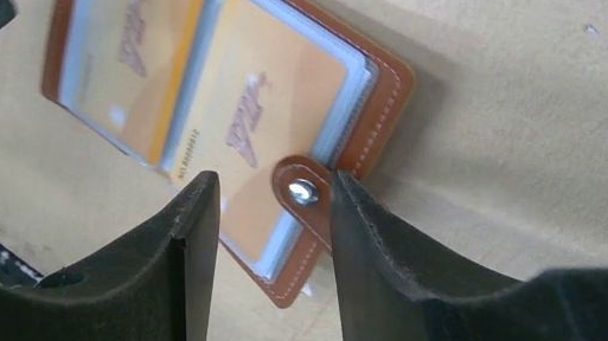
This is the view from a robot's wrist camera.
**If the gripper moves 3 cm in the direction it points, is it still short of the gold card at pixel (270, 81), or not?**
Yes.

